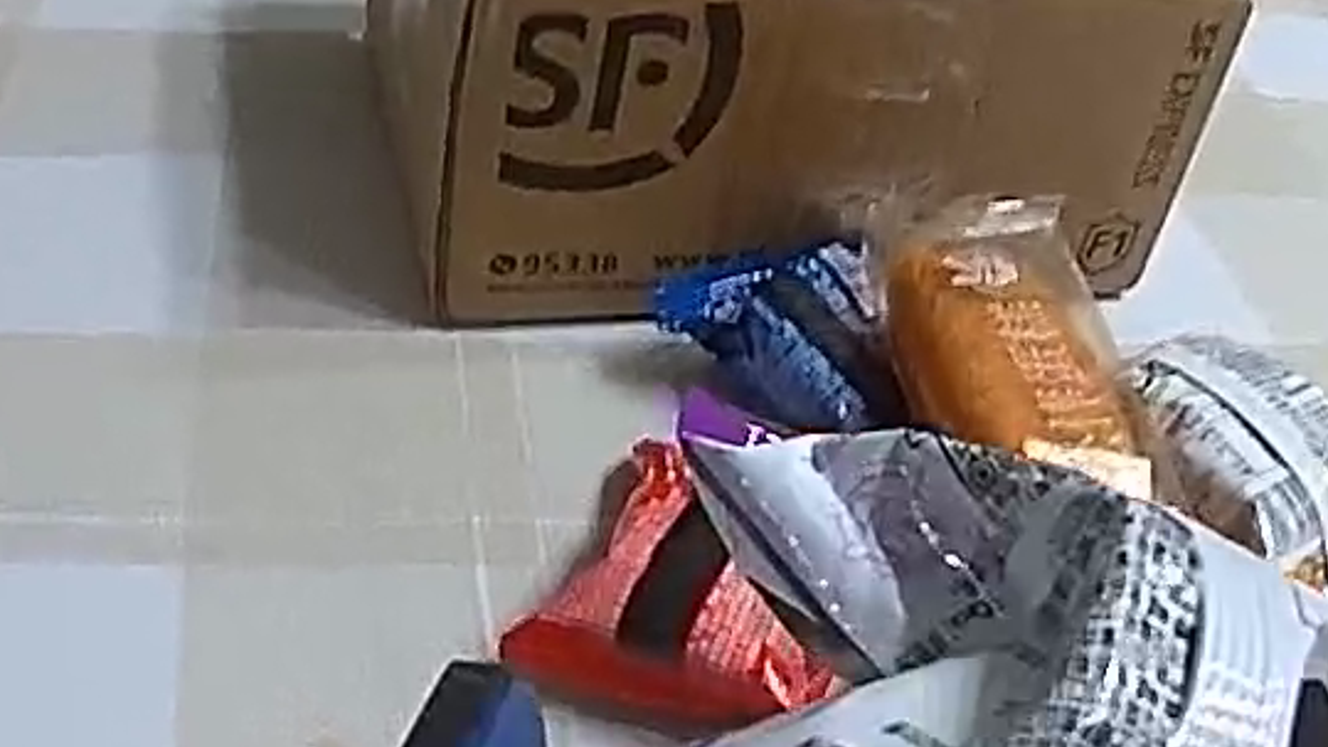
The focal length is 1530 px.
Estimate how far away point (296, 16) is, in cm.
47.7
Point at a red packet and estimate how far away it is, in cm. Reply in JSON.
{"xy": [661, 605], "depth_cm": 28.4}
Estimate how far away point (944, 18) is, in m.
0.36
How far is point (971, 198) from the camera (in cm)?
40.0
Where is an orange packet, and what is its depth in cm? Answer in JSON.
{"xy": [1018, 358], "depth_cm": 33.1}
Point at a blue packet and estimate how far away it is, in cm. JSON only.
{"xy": [772, 321], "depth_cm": 35.8}
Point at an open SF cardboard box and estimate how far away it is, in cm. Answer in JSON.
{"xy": [784, 50], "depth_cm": 35.1}
